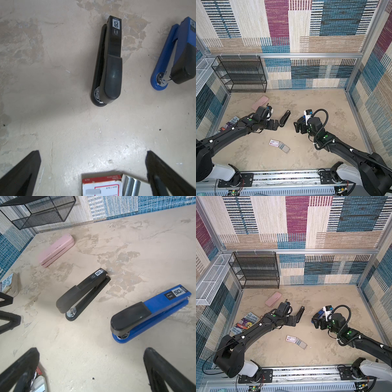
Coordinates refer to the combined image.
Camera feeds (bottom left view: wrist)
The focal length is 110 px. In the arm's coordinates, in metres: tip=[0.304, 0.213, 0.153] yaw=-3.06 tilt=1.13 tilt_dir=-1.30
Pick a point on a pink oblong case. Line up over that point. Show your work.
Pink oblong case: at (57, 250)
Spot straight below the gripper: (118, 366)
Offset right in the picture ≈ -0.179 m
Offset up in the picture ≈ 0.367 m
Picture right, in the arm's axes = (cos(yaw), sin(yaw)) = (cos(-3.06), sin(-3.06)) = (-0.997, -0.082)
Picture up, in the arm's axes = (-sin(yaw), cos(yaw)) = (0.082, -0.997)
Move = offset right · picture right + offset up · picture up = -0.179 · (-0.997, -0.082) + 0.367 · (0.082, -0.997) = (0.209, -0.351) m
New position = tip + move = (0.304, 0.213) + (0.209, -0.351) = (0.513, -0.138) m
Length of the move = √(0.209² + (-0.351)²) = 0.409 m
Lined up before the move (within 0.02 m)? 0.409 ≥ 0.02, so no
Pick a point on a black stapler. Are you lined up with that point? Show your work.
Black stapler: at (83, 292)
Spot straight below the gripper: (118, 366)
Offset right in the picture ≈ -0.052 m
Offset up in the picture ≈ 0.137 m
Picture right, in the arm's axes = (cos(yaw), sin(yaw)) = (cos(-3.06), sin(-3.06)) = (-0.997, -0.082)
Picture up, in the arm's axes = (-sin(yaw), cos(yaw)) = (0.082, -0.997)
Move = offset right · picture right + offset up · picture up = -0.052 · (-0.997, -0.082) + 0.137 · (0.082, -0.997) = (0.063, -0.132) m
New position = tip + move = (0.304, 0.213) + (0.063, -0.132) = (0.367, 0.081) m
Length of the move = √(0.063² + (-0.132)²) = 0.146 m
Lined up (within 0.02 m)? 0.146 ≥ 0.02, so no
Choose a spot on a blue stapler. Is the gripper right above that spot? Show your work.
Blue stapler: at (149, 311)
Spot straight below the gripper: (118, 366)
Offset right in the picture ≈ 0.069 m
Offset up in the picture ≈ 0.065 m
Picture right, in the arm's axes = (cos(yaw), sin(yaw)) = (cos(-3.06), sin(-3.06)) = (-0.997, -0.082)
Picture up, in the arm's axes = (-sin(yaw), cos(yaw)) = (0.082, -0.997)
Move = offset right · picture right + offset up · picture up = 0.069 · (-0.997, -0.082) + 0.065 · (0.082, -0.997) = (-0.063, -0.070) m
New position = tip + move = (0.304, 0.213) + (-0.063, -0.070) = (0.241, 0.143) m
Length of the move = √((-0.063)² + (-0.070)²) = 0.094 m
Lined up (within 0.02 m)? 0.094 ≥ 0.02, so no
